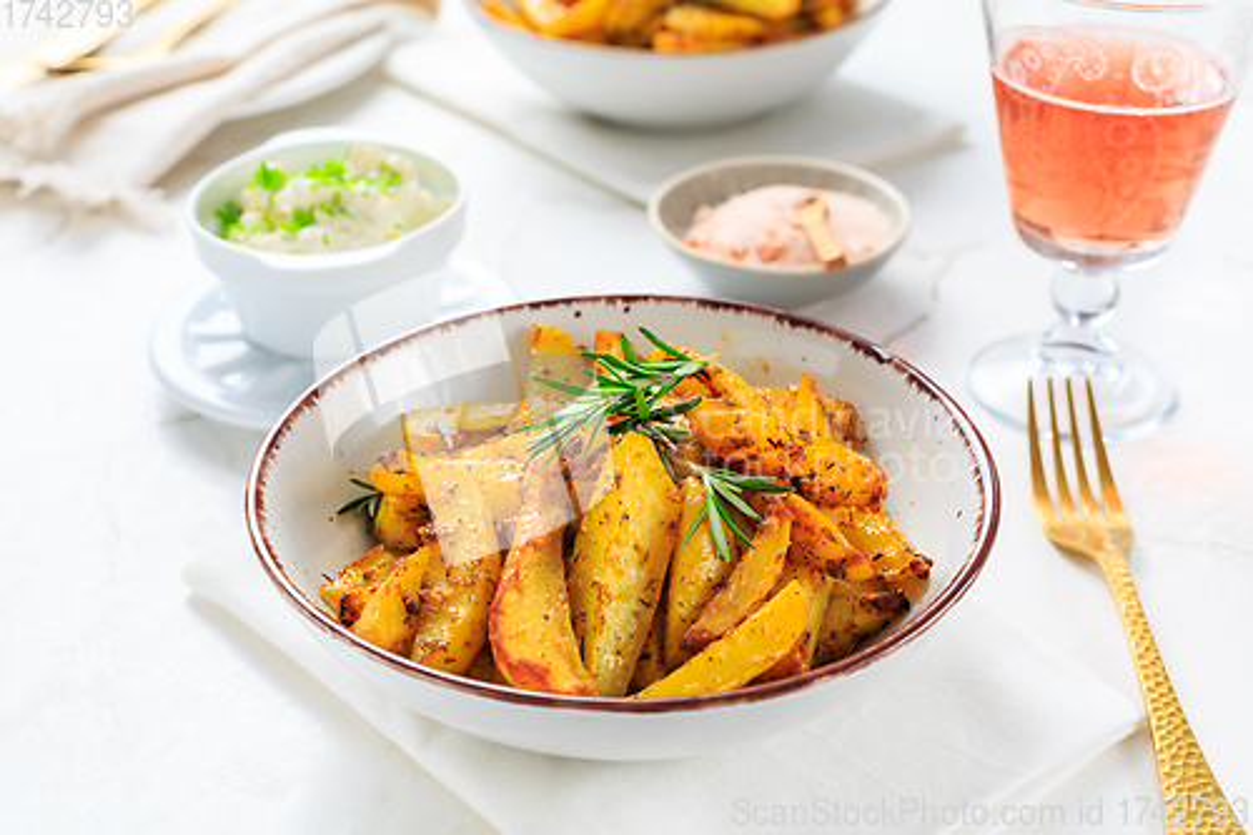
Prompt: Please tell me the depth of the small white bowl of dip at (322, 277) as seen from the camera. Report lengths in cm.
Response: From the viewpoint of this photo, the small white bowl of dip at (322, 277) is 58.6 centimeters away.

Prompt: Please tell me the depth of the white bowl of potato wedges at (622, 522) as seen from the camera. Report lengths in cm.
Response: From the viewpoint of this photo, the white bowl of potato wedges at (622, 522) is 42.6 centimeters away.

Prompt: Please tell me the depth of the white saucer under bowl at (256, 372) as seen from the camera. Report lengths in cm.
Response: From the viewpoint of this photo, the white saucer under bowl at (256, 372) is 60.9 centimeters away.

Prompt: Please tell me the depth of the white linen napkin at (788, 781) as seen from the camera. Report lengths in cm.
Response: From the viewpoint of this photo, the white linen napkin at (788, 781) is 43.6 centimeters away.

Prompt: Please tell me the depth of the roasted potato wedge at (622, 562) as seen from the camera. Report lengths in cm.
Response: From the viewpoint of this photo, the roasted potato wedge at (622, 562) is 42.3 centimeters away.

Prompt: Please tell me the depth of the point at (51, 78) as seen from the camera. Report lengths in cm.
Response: From the viewpoint of this photo, the point at (51, 78) is 80.7 centimeters away.

